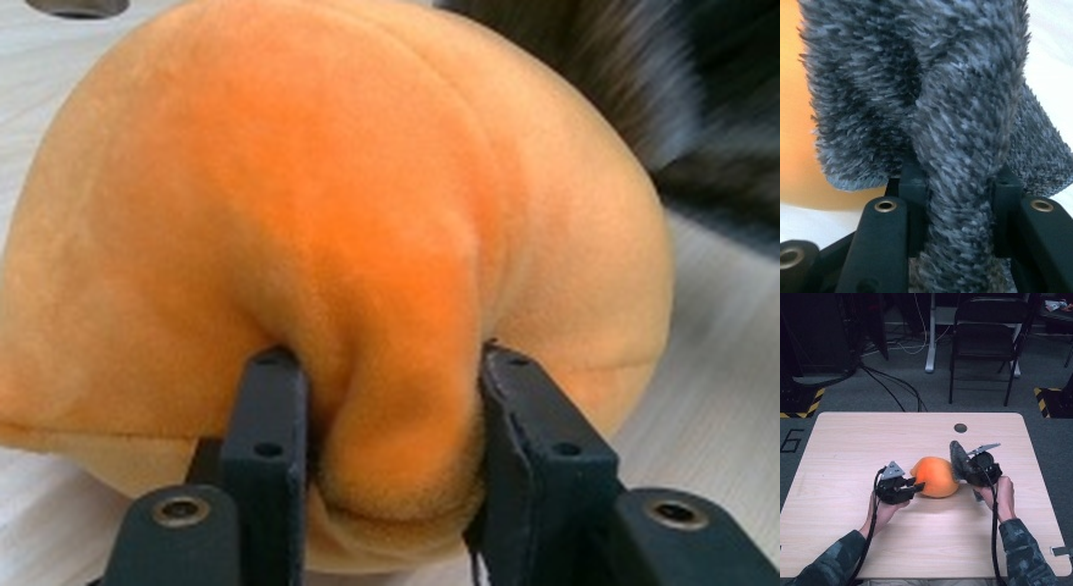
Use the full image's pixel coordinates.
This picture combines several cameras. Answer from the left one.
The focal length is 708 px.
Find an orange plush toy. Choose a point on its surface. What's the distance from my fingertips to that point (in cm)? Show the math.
Where the fingertips would meet: at (385, 415), depth ≈ 11.4 cm
Orange plush toy: at (352, 272), depth ≈ 8.9 cm
Ahead = object depth - fingertip depth = 8.9 - 11.4 = -2.5 cm
Right of the fingertips ≈ -0.6 cm
Down from the fingertips ≈ -2.0 cm
Total distance = sqrt(ahead^2 + right^2 + down^2) = sqrt((-2.5)^2 + (-0.6)^2 + (-2.0)^2) = 3.3 cm
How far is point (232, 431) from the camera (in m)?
0.080
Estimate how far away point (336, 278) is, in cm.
8.9
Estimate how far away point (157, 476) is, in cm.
11.6
